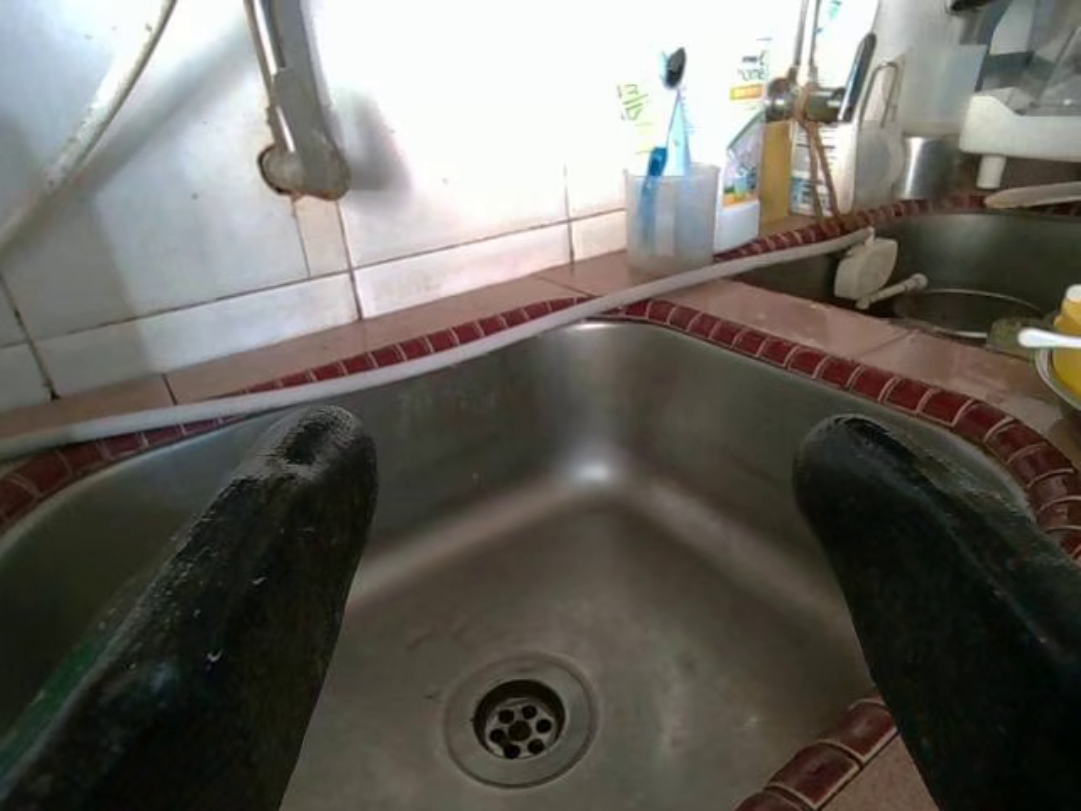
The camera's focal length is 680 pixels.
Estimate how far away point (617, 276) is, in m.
0.538
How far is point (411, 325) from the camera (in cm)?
47.2
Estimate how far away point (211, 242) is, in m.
0.417
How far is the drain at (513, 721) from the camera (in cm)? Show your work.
Physical span ≈ 8.1 cm
Edge pixels: (446, 721), (592, 721)
Span in pixels = 592 − 446 = 146 px
Distance = focal length × physical span ÷ span in pixels = 680 × 8.1 ÷ 146 = 37.7 cm
